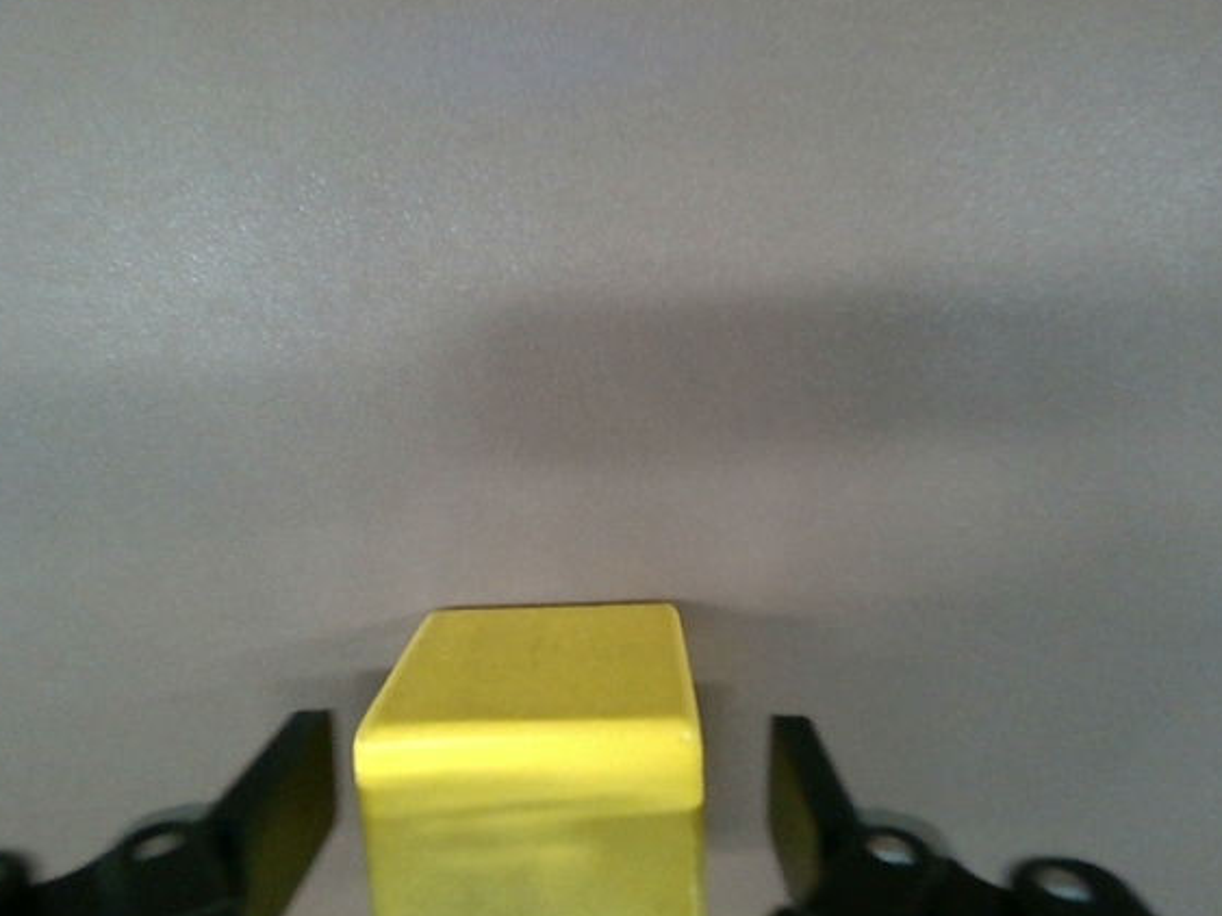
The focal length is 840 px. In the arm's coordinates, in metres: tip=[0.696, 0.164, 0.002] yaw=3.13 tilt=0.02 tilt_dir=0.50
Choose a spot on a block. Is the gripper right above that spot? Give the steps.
Block: at (528, 749)
Spot straight below the gripper: (560, 745)
Error right in the picture ~ 0.000 m
Error up in the picture ~ 0.022 m
Picture right, in the arm's axes = (cos(yaw), sin(yaw)) = (cos(3.13), sin(3.13)) = (-1.000, 0.012)
Picture up, in the arm's axes = (-sin(yaw), cos(yaw)) = (-0.012, -1.000)
Move = error right * picture right + error up * picture up = 0.000 * (-1.000, 0.012) + 0.022 * (-0.012, -1.000) = (0.000, -0.022) m
Target = tip + move = (0.696, 0.164) + (0.000, -0.022) = (0.696, 0.142) m
Length of the move = sqrt(0.000**2 + (-0.022)**2) = 0.022 m
Lined up (within 0.02 m)? 0.022 >= 0.02, so no
